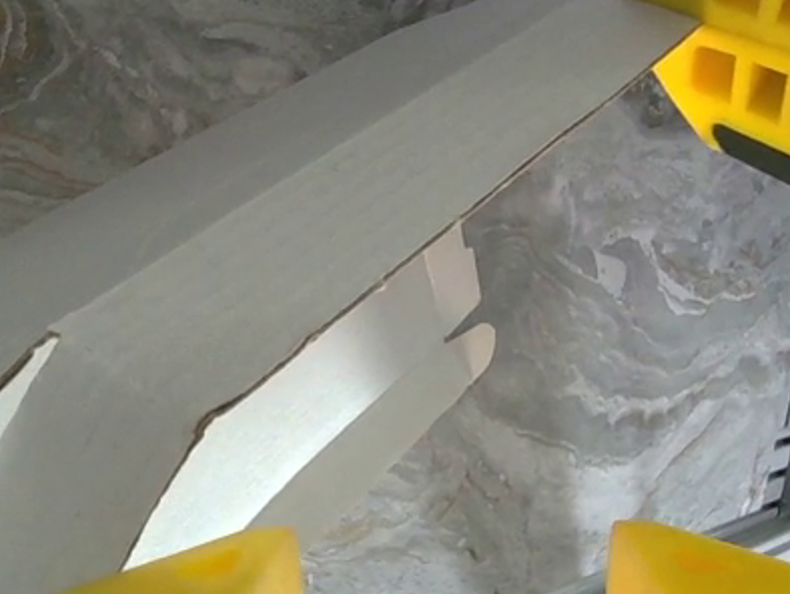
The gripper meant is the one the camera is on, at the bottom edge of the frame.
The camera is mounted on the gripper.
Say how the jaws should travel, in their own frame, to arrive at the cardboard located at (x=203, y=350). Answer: left: 2.8 cm, then up: 2.6 cm, then forward: 0.6 cm
